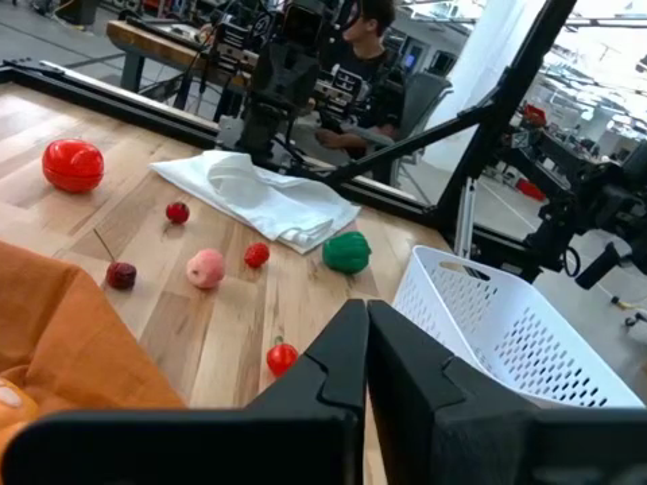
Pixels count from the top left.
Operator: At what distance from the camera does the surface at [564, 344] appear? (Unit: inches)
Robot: About 13.0 in
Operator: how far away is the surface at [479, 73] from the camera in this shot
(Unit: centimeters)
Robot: About 334.3 cm
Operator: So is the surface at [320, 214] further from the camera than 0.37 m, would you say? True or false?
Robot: True
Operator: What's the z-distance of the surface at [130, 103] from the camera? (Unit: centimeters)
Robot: About 68.4 cm
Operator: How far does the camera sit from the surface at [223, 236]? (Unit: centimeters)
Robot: About 47.3 cm
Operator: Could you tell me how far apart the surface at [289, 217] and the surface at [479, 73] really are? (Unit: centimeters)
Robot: About 331.0 cm
